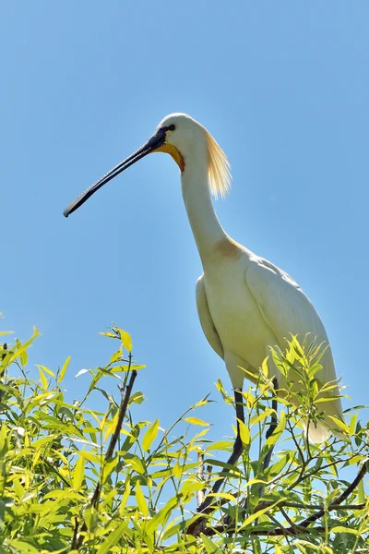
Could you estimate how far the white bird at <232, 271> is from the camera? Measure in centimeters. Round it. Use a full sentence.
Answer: The camera is separated from the white bird at <232, 271> by 220cm.
